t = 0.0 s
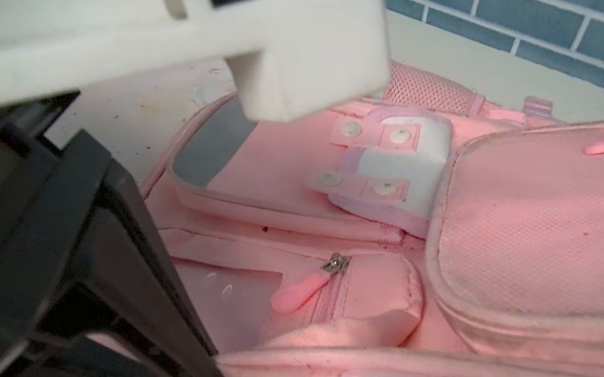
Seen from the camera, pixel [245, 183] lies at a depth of 0.261 m.
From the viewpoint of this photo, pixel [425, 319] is 0.163 m away.
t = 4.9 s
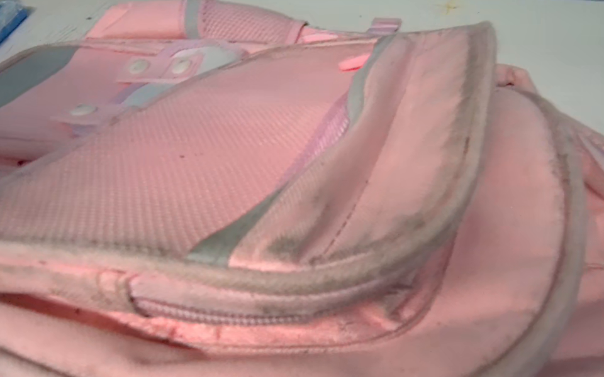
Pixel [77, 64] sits 0.323 m from the camera.
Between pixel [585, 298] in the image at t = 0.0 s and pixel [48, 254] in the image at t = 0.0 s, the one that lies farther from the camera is pixel [585, 298] in the image at t = 0.0 s.
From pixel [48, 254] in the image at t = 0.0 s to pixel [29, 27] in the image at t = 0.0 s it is 0.038 m.
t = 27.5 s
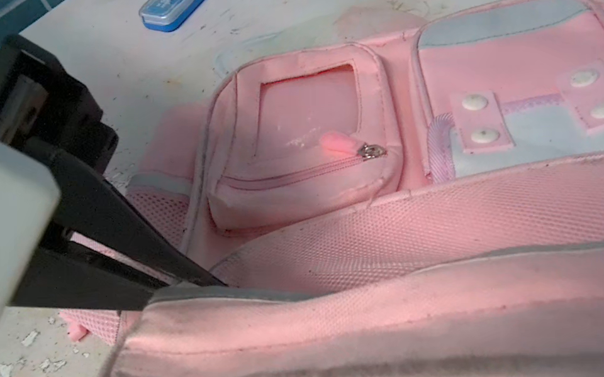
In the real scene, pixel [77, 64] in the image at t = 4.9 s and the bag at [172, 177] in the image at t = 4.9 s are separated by 0.230 m, point to point.
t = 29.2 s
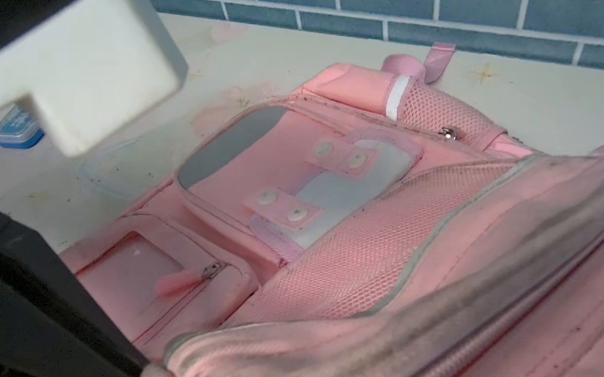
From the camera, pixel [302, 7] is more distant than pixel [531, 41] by 0.125 m.
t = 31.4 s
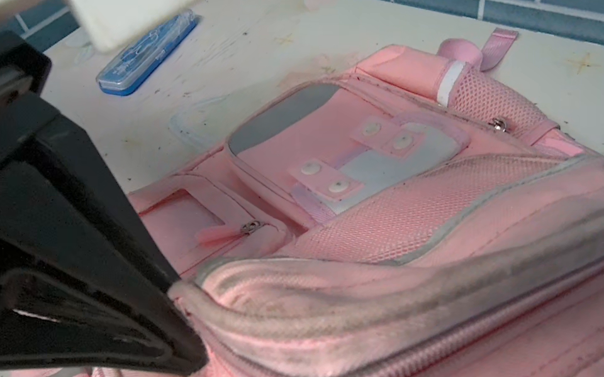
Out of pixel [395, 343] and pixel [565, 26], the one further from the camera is pixel [565, 26].
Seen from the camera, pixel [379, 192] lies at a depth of 0.266 m.
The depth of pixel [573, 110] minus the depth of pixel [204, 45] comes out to -0.213 m.
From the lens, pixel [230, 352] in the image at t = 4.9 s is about 0.101 m away.
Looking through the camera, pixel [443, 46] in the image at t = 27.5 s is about 0.297 m away.
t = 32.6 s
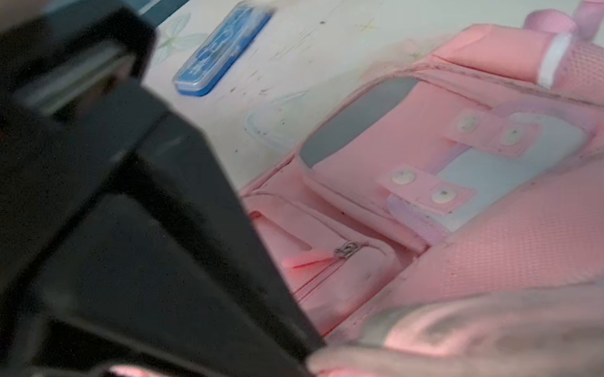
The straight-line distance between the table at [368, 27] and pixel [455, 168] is 0.304 m.
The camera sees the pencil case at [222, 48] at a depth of 0.567 m.
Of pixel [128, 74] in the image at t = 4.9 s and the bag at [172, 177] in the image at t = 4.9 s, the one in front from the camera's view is the bag at [172, 177] in the image at t = 4.9 s.
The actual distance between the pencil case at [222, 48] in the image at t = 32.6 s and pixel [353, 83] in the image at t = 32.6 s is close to 0.192 m.
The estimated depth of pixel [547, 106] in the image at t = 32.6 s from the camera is 0.270 m.
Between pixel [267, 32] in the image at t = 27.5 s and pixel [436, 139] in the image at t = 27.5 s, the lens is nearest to pixel [436, 139] in the image at t = 27.5 s.
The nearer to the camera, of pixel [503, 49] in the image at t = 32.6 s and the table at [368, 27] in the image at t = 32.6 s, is pixel [503, 49] in the image at t = 32.6 s.
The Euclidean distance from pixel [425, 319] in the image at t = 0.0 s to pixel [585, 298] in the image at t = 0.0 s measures 0.057 m.
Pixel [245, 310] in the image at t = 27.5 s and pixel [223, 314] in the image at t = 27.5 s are 0.007 m apart.
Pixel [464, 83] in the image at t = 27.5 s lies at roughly 0.270 m from the camera.
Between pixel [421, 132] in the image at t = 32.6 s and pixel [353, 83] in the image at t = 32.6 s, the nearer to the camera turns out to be pixel [421, 132] in the image at t = 32.6 s.
